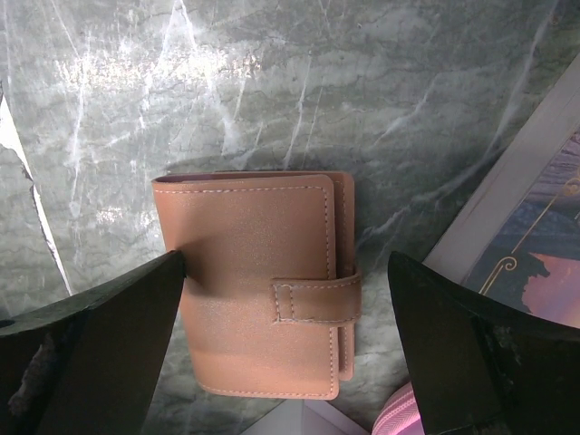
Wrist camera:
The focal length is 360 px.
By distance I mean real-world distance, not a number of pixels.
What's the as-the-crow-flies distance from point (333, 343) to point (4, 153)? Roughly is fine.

It comes to 16 centimeters.

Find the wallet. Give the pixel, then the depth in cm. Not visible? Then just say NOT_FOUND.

(258, 280), 14 centimeters

